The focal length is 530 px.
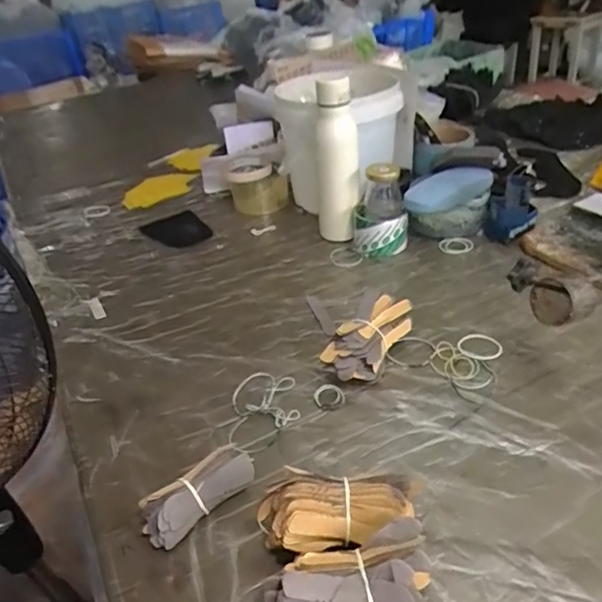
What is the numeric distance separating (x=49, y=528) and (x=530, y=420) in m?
0.704

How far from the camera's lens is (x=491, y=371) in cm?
57.2

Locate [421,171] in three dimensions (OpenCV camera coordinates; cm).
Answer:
(20.7, -22.2, 90.1)

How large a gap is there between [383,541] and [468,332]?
322 millimetres

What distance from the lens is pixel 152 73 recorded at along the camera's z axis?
6.309 feet

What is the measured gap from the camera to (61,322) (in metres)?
0.705

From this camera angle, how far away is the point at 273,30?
2.038 metres

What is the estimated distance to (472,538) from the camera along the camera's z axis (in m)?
0.420

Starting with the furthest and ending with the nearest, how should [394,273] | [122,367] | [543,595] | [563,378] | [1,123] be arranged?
[1,123] > [394,273] > [122,367] > [563,378] > [543,595]

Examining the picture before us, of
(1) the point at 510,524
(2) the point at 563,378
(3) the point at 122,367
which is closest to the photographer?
(1) the point at 510,524

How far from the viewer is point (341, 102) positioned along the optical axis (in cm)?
73.6

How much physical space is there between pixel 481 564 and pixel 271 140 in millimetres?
863

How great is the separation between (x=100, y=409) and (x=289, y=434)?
21.4 centimetres

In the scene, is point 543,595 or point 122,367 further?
point 122,367

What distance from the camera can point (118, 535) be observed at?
444 millimetres

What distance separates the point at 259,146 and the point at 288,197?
0.478ft

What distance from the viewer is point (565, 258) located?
2.359 ft

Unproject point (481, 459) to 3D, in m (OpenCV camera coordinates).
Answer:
(0.165, 0.146, 0.482)

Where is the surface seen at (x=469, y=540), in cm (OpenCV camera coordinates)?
(13.4, 19.1, 41.9)

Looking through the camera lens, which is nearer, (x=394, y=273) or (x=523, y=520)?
(x=523, y=520)

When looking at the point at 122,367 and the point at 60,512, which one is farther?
the point at 60,512

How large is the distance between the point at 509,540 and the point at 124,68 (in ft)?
6.103

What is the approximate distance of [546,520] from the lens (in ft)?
1.404
